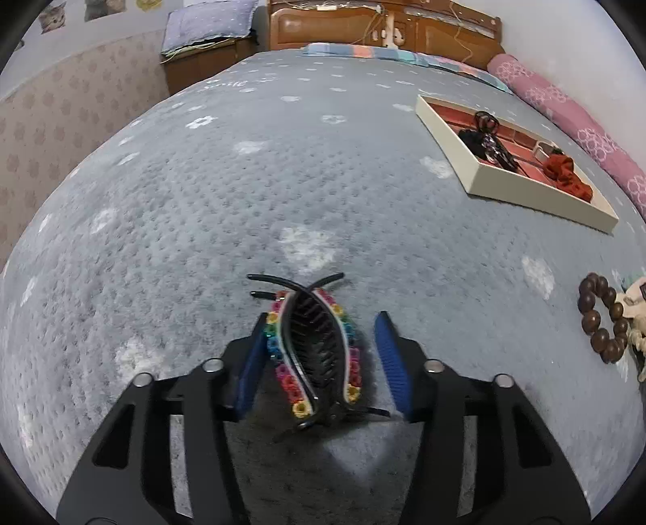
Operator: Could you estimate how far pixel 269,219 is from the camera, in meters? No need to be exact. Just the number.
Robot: 0.17
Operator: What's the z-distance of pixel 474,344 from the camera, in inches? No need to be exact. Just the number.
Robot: 5
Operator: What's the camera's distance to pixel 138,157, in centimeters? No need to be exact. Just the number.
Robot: 25
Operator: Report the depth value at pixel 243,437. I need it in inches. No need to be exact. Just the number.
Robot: 3
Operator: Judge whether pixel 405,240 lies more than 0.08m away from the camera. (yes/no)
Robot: yes
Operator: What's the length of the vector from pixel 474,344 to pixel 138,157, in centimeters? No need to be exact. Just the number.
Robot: 41
